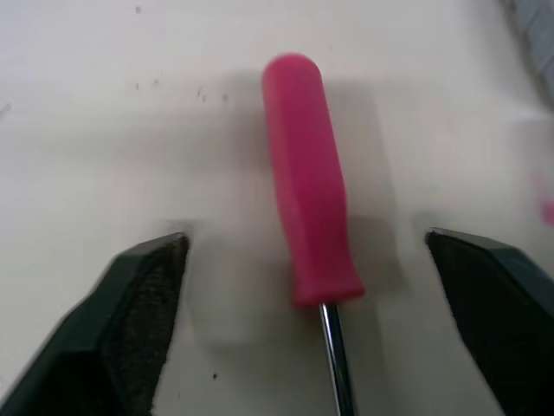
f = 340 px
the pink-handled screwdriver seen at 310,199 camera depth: 0.093 m.
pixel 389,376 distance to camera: 0.091 m.
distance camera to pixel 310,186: 0.094 m.
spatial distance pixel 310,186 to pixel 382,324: 0.045 m.
